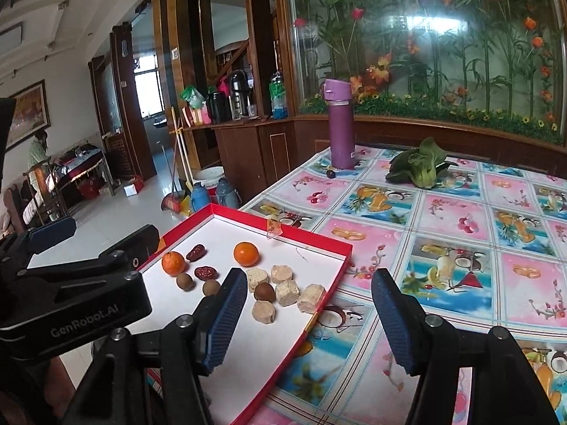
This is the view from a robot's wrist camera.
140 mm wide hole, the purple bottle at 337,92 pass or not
yes
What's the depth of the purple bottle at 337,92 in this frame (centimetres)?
51.6 cm
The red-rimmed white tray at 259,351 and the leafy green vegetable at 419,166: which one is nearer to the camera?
the red-rimmed white tray
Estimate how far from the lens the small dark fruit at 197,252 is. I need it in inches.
12.7 in
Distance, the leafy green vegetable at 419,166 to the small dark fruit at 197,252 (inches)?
17.0 in
